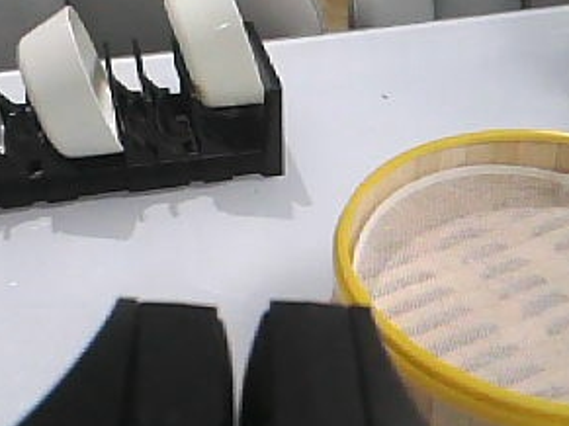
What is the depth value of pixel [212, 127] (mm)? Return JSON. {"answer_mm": 739}
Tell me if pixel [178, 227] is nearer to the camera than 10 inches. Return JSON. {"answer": false}
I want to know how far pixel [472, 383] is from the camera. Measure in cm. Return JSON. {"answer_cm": 39.6}
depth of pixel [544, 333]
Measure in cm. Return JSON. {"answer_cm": 47.3}
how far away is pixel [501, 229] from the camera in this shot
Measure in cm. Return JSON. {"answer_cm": 53.8}
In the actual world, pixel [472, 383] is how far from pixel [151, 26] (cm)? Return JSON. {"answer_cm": 70.9}
